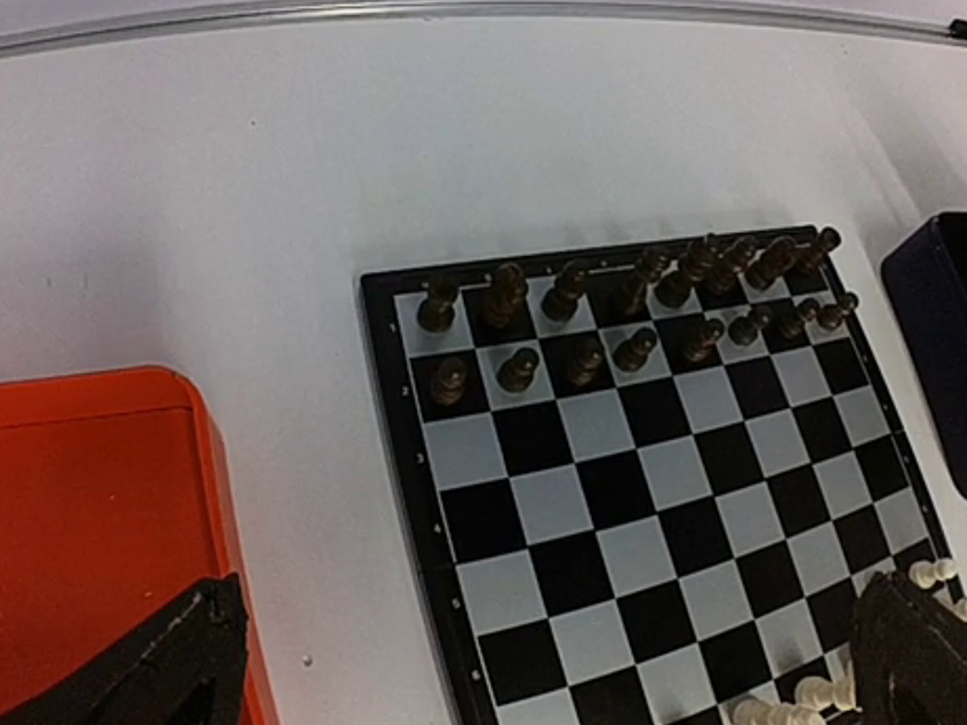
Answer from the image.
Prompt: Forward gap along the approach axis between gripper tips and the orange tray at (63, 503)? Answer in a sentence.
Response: The approach depth from the fingertips to the orange tray is about 12.0 cm.

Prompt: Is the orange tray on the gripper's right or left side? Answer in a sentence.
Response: Aligning the TCP with the orange tray requires a shift to the left.

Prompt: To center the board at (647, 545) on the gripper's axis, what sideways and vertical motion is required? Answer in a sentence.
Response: In the end effector's frame, pointing the fingers straight at the board at (647, 545) calls for a shift of 4.3 cm to the right and 15.7 cm down.

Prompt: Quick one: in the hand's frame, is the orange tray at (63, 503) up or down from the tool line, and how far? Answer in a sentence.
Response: In the end effector's frame, the vertical correction needed to align with the orange tray at (63, 503) is 11.6 cm down.

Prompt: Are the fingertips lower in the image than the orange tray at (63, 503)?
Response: Yes.

